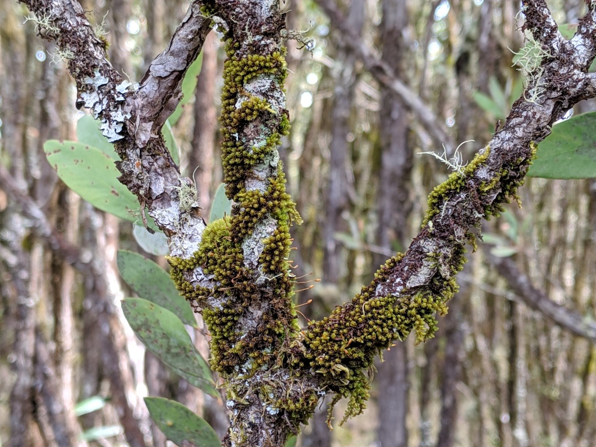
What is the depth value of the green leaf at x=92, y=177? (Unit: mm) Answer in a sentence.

The camera sees the green leaf at x=92, y=177 at a depth of 270 mm.

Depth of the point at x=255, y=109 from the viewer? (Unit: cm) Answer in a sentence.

In camera coordinates, the point at x=255, y=109 has a depth of 21.4 cm.

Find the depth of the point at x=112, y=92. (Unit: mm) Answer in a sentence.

The point at x=112, y=92 has a depth from the camera of 219 mm.

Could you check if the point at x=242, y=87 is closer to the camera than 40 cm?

Yes

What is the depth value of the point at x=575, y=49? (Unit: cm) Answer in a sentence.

Relative to the camera, the point at x=575, y=49 sits at a depth of 20.1 cm.

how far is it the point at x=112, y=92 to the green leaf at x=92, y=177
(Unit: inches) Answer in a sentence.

The 3D distance between the point at x=112, y=92 and the green leaf at x=92, y=177 comes to 2.4 in.

